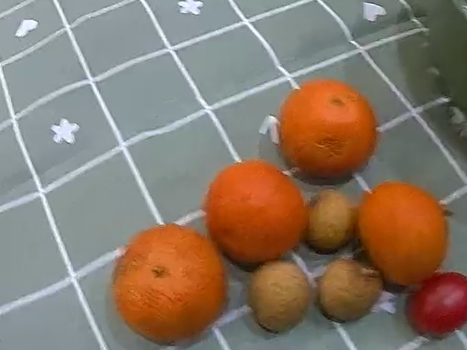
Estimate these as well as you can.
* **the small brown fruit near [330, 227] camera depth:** 8.5 inches
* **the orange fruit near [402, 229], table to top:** 1.4 inches
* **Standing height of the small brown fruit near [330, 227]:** 0.8 inches
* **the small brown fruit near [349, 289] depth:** 8.1 inches
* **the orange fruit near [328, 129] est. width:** 1.7 inches
